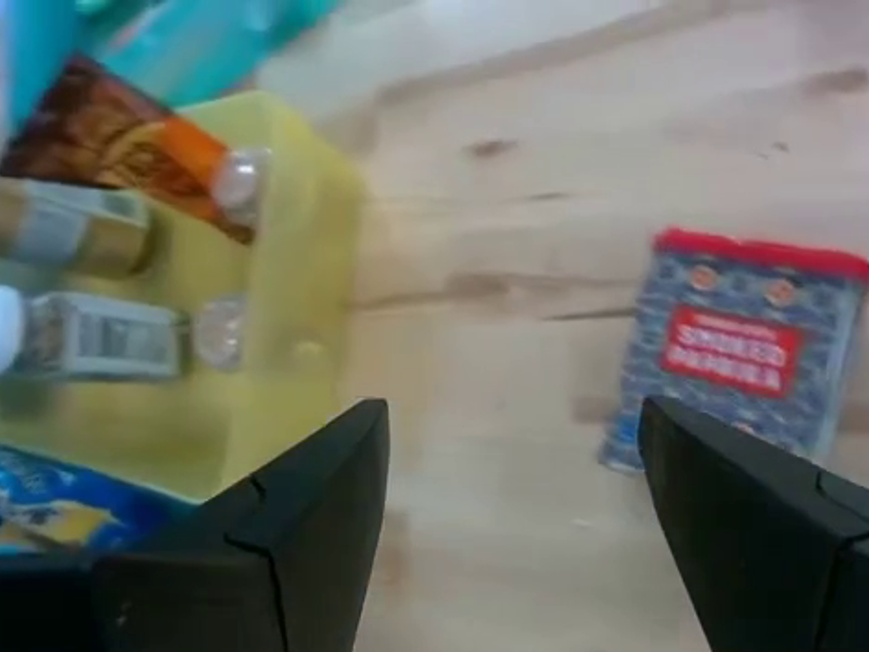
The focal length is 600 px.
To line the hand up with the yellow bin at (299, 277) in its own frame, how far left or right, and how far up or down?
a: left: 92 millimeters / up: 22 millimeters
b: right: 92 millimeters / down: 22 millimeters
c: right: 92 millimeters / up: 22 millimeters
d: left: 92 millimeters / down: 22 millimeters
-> d
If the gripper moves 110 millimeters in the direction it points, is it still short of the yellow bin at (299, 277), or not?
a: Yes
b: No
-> a
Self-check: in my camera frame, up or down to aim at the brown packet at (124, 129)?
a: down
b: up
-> b
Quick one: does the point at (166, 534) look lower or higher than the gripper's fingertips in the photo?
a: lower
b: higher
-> a
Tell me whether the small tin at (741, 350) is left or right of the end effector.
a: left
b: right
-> b
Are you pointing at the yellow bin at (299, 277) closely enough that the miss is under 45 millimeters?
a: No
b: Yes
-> a
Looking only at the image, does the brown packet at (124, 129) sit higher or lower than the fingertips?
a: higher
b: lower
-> a
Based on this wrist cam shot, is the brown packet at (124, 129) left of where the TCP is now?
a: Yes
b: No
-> a
